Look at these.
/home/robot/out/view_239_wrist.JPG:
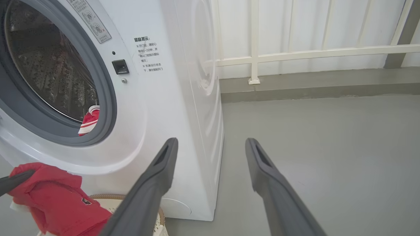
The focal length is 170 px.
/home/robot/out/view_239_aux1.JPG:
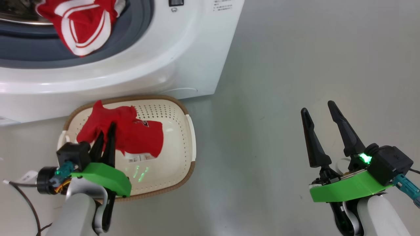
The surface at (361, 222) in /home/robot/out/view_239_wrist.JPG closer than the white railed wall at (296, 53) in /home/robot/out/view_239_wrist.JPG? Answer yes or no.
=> yes
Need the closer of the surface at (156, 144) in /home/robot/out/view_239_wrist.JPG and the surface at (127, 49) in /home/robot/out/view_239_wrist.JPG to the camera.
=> surface at (127, 49) in /home/robot/out/view_239_wrist.JPG
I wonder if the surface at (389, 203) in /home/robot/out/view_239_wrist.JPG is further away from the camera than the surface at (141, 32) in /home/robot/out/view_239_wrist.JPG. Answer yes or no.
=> yes
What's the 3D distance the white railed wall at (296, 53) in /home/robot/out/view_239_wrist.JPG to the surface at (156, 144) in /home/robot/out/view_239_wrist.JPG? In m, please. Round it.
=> 1.09
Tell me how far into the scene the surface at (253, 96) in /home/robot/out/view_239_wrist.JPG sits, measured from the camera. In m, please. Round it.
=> 1.11
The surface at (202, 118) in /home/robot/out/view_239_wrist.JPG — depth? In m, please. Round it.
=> 0.38
